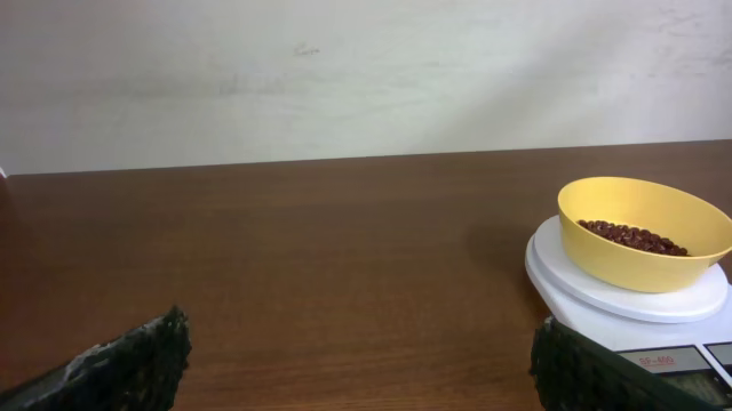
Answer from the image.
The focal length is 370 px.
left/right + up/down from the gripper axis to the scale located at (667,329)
22.3 cm right / 13.0 cm down

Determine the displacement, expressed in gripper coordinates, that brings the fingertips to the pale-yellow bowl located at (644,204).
25.7 cm right / 7.6 cm down / 23.6 cm forward

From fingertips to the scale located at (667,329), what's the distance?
29.1 cm

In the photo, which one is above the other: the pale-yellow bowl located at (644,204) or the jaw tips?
the pale-yellow bowl located at (644,204)

